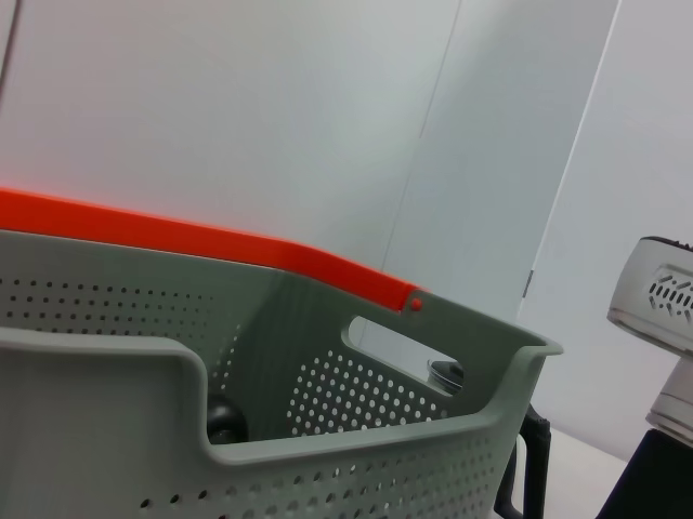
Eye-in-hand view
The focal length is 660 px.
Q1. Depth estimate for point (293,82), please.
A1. Approximately 52.5 cm

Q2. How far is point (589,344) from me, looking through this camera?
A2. Approximately 94.0 cm

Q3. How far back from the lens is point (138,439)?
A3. Approximately 19.0 cm

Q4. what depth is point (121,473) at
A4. Approximately 19.1 cm

